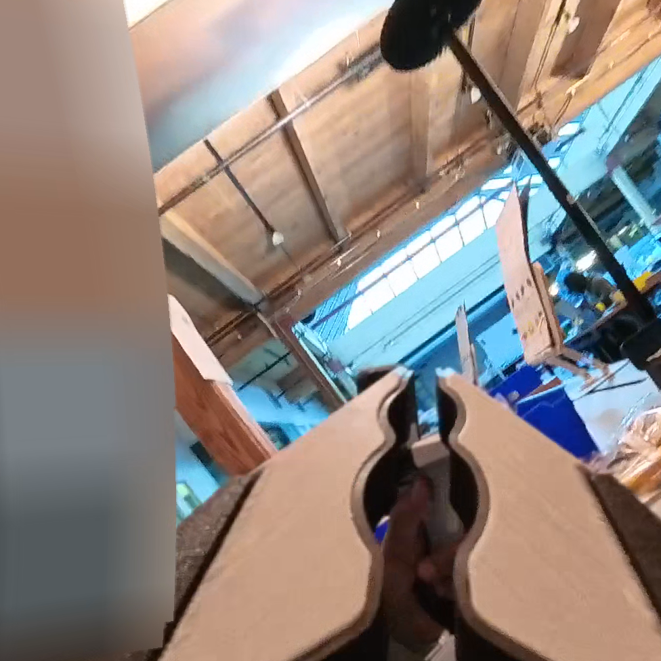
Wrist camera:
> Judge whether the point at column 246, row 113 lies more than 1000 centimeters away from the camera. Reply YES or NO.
NO
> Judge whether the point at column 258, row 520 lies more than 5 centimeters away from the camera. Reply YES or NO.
YES
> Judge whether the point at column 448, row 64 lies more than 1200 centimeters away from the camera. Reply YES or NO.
NO
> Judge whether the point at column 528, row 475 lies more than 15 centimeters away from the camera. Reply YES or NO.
NO
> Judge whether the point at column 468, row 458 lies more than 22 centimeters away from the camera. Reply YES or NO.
NO
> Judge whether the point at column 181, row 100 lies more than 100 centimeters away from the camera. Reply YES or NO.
YES
